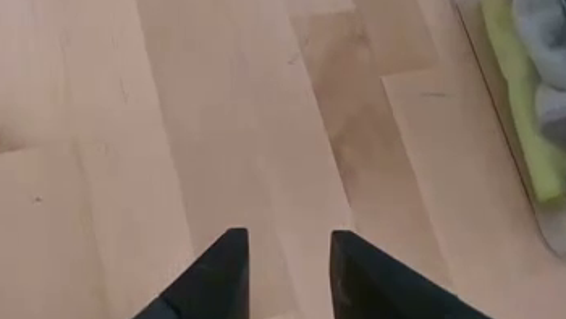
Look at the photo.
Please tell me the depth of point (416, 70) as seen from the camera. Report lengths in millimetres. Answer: approximately 352 mm
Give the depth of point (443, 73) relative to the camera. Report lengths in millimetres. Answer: approximately 357 mm
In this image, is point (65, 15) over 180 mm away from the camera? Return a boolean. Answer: true
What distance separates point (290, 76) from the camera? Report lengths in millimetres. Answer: approximately 326 mm
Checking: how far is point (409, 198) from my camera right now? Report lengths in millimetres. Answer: approximately 323 mm
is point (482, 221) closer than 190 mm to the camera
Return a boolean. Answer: false
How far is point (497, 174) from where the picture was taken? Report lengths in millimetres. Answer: approximately 345 mm
